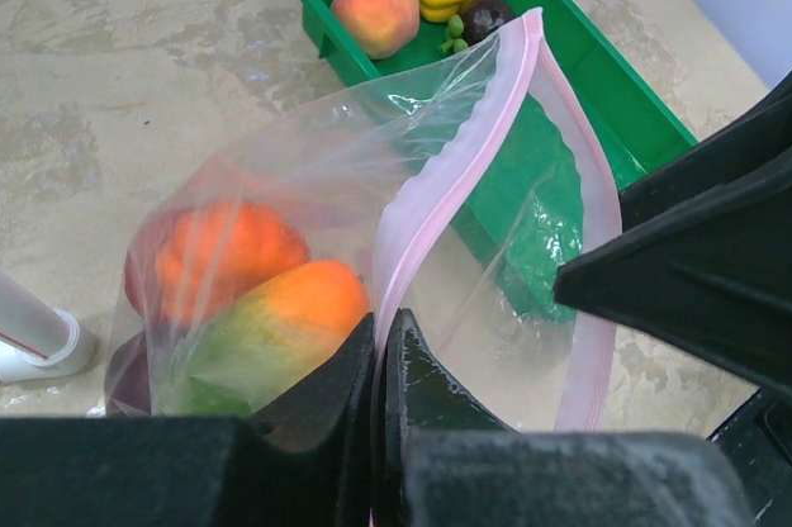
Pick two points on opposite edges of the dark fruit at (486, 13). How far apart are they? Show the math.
Physical size ≈ 4.6 cm
Edges: (464, 29), (503, 2)
Apparent size = √((503 − 464)² + (29 − 2)²) = 47 px
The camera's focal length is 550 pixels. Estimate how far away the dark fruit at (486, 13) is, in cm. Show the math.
Distance = focal length × physical size / apparent size = 550 × 4.6 / 47 = 53.8 cm
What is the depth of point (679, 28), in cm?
67.5
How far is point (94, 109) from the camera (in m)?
0.42
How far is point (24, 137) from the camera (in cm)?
40.1
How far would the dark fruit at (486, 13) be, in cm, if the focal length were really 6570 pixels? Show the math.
Distance = focal length × physical size / apparent size = 6570 × 4.6 / 47 = 643.0 cm
